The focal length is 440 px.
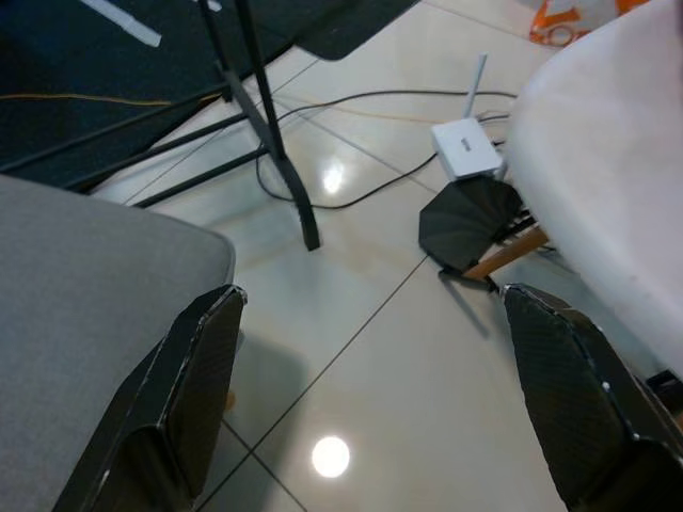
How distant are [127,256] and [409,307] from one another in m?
0.48

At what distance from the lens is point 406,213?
85.9cm

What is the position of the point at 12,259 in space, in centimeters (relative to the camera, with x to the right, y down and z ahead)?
(-30.5, 0.3, 39.3)

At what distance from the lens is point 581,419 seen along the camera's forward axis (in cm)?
7.6

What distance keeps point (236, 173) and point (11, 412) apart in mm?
688

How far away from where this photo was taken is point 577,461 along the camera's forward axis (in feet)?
0.25

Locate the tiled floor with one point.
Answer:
[352,353]

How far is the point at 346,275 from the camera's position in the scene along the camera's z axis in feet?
2.61

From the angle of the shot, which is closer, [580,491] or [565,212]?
[580,491]

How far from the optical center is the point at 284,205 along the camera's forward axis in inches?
34.91

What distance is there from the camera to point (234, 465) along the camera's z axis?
63.1 centimetres

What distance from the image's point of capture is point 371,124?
3.280ft

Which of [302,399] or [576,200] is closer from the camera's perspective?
[576,200]

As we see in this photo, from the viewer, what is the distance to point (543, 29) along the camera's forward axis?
1080 mm

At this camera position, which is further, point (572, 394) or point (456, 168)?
point (456, 168)

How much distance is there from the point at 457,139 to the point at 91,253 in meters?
0.74

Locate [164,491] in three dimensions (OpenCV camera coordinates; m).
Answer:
(-0.030, 0.039, 0.071)

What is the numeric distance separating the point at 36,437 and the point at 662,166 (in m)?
0.53
